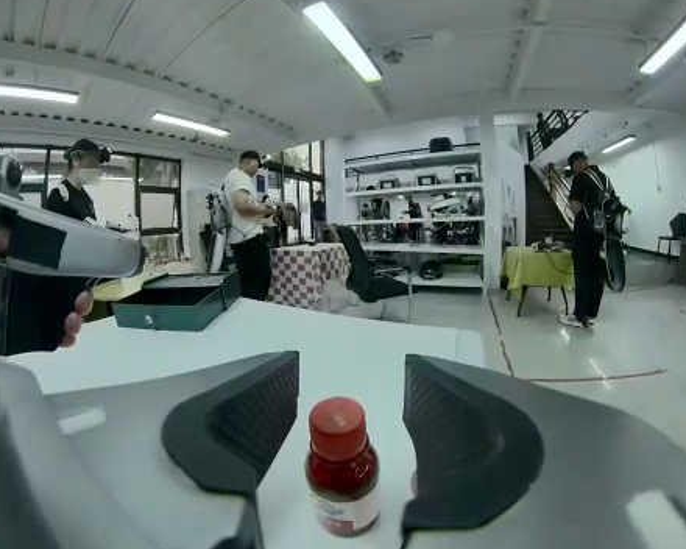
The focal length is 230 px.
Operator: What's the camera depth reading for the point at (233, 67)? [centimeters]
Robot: 196 cm.
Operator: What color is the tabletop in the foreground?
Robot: White
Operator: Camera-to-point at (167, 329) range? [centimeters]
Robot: 44 cm.
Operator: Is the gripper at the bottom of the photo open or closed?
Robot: Open
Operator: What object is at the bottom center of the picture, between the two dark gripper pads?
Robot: It is a small dark reddish-brown bottle with a red cap and a label.
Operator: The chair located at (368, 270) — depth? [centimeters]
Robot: 177 cm.
